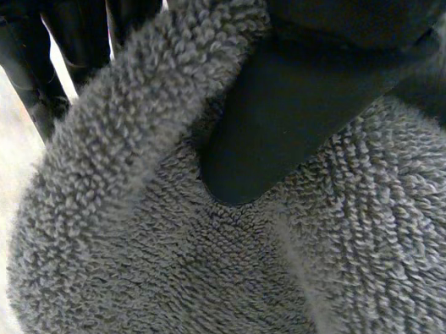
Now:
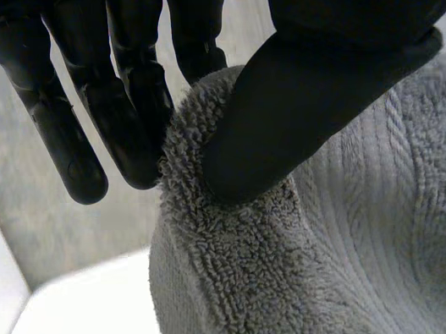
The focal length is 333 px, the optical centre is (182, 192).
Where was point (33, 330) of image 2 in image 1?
out of view
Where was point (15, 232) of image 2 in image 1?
out of view
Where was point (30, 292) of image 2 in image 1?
out of view
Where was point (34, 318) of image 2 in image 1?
out of view
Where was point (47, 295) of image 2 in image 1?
out of view
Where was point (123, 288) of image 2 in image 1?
out of view
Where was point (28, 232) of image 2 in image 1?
out of view
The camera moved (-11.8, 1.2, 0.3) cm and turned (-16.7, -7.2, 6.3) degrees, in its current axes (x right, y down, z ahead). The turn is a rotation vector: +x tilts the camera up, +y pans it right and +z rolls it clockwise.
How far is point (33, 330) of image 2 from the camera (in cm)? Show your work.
Same point in image 1: out of view, so can't triangulate
Depth by eye ≈ 49.7 cm
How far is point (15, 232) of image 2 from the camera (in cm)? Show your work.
Same point in image 1: out of view, so can't triangulate
Depth by eye ≈ 61.3 cm
